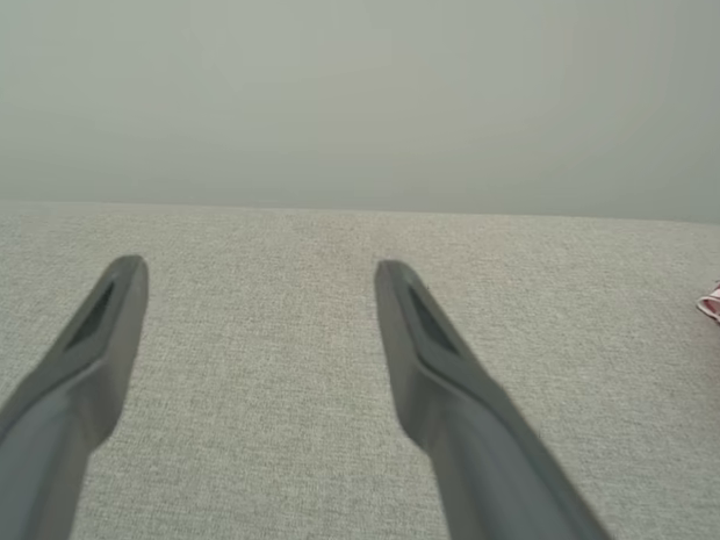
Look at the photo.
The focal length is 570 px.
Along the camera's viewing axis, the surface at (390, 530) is 239 millimeters out.
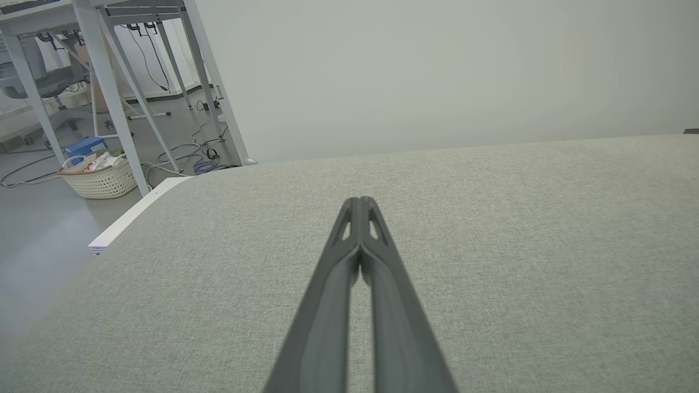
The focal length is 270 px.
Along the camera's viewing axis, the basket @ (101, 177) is 1136 millimeters out.
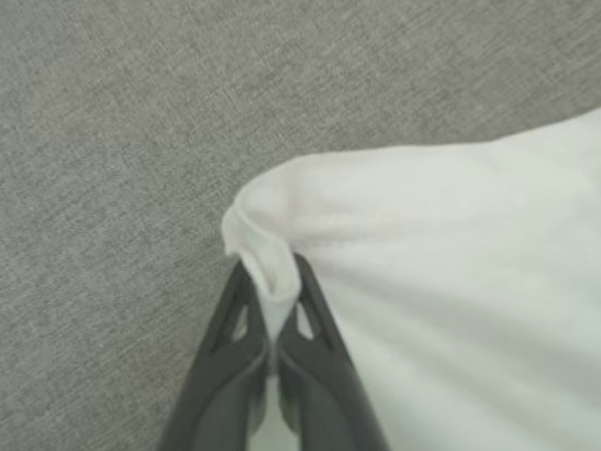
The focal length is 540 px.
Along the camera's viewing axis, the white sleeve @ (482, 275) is 132 millimeters out.
